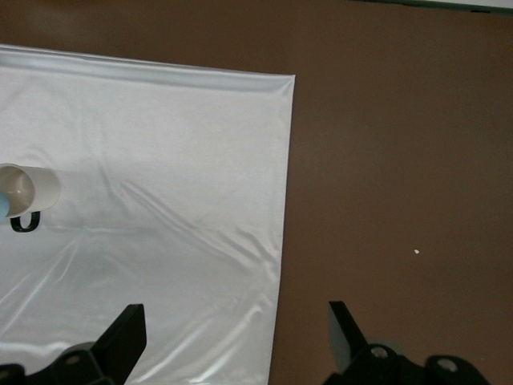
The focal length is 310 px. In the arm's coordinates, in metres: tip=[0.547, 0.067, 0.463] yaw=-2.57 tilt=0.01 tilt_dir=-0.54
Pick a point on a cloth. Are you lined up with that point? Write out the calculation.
Cloth: pixel (166, 233)
Where the gripper would land: (251, 205)
Offset right in the image ≈ -0.150 m
Offset up in the image ≈ -0.045 m
Image right, in the arm's axes = (cos(yaw), sin(yaw)) = (cos(-2.57), sin(-2.57)) = (-0.841, -0.541)
Image up, in the arm's axes = (-sin(yaw), cos(yaw)) = (0.541, -0.841)
Move = offset right * image right + offset up * image up = -0.150 * (-0.841, -0.541) + (-0.045) * (0.541, -0.841) = (0.102, 0.119) m
Goal = tip + move = (0.547, 0.067) + (0.102, 0.119) = (0.649, 0.186) m
Length of the move = sqrt(0.102^2 + 0.119^2) = 0.157 m
Lined up (within 0.02 m)? 0.157 >= 0.02, so no
